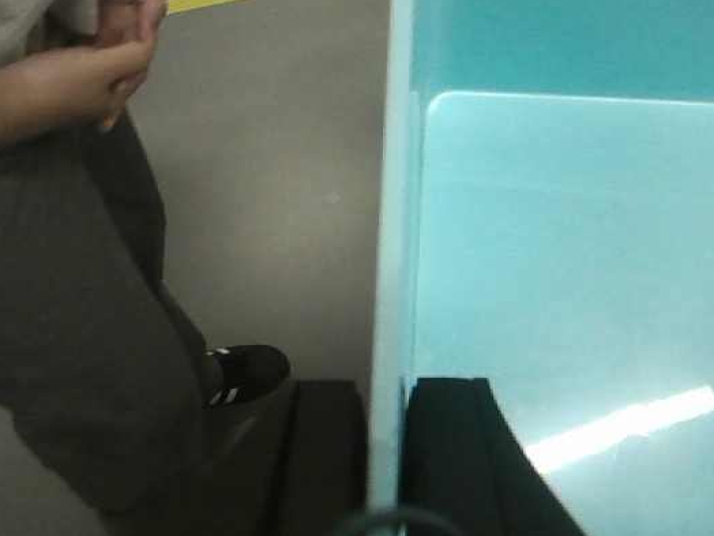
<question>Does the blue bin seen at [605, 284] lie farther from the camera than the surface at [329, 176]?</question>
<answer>nope</answer>
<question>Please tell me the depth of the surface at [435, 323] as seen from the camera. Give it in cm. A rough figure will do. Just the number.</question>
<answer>22</answer>
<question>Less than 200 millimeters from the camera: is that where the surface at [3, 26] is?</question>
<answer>nope</answer>
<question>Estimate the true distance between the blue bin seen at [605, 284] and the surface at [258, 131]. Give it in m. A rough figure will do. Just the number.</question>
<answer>1.21</answer>
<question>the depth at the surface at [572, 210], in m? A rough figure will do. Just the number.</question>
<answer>0.22</answer>
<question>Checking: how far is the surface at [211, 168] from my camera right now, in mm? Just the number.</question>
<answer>1328</answer>
